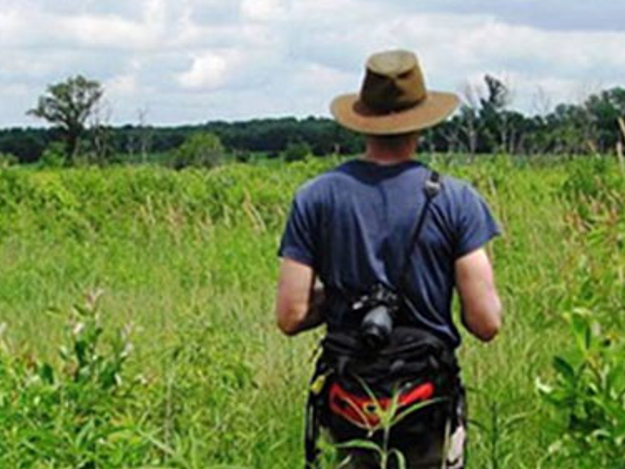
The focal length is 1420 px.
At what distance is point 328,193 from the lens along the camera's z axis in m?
4.44

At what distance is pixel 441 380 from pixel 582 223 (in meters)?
4.43

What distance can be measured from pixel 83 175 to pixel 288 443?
1824 cm

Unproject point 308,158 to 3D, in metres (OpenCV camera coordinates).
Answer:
(-0.07, -1.41, 26.57)

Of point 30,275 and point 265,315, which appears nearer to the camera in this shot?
point 265,315

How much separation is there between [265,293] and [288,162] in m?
17.6

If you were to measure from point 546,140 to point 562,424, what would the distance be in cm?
1306

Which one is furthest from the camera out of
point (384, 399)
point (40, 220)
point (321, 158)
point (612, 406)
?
point (321, 158)

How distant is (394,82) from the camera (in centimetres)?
459

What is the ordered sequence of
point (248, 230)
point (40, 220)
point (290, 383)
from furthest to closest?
1. point (40, 220)
2. point (248, 230)
3. point (290, 383)

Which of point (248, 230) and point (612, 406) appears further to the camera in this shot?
point (248, 230)

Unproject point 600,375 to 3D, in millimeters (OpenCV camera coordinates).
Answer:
(689, 336, 3348)

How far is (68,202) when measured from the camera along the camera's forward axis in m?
19.4

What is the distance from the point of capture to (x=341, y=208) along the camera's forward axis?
14.5 ft

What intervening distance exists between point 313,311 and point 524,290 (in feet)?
15.6

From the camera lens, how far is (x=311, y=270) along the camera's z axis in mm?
4513

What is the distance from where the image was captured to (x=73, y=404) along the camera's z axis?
5103 mm

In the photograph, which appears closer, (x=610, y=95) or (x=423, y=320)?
(x=423, y=320)

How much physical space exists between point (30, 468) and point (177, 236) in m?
11.2

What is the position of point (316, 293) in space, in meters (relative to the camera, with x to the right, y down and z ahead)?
(0.01, 0.19, 4.58)

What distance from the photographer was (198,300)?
375 inches

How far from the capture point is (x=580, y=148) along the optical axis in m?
15.7

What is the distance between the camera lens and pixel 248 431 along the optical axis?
20.7 ft
